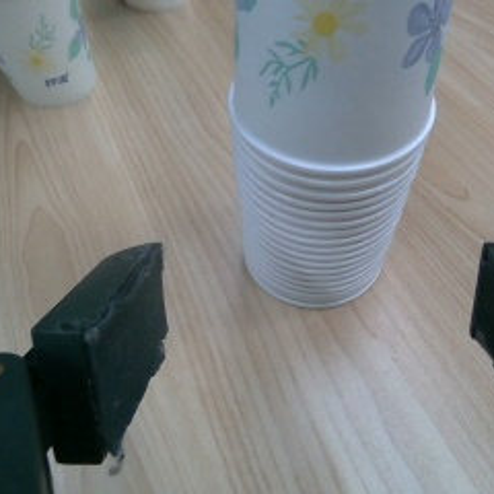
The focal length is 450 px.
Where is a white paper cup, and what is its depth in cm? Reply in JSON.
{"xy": [31, 31], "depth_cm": 25.3}
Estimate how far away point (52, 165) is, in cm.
26.7
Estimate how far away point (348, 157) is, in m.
0.137
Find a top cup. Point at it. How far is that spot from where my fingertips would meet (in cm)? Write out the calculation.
Where the fingertips would meet: at (318, 272), depth ≈ 11.2 cm
Top cup: at (336, 56), depth ≈ 11.3 cm
Forward = object depth - fingertip depth = 11.3 - 11.2 = 0.1 cm
Right of the fingertips ≈ 0.5 cm
Down from the fingertips ≈ -5.5 cm
Distance = √(forward² + right² + down²) = √(0.1² + 0.5² + (-5.5)²) = 5.5 cm
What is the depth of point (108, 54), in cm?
33.1
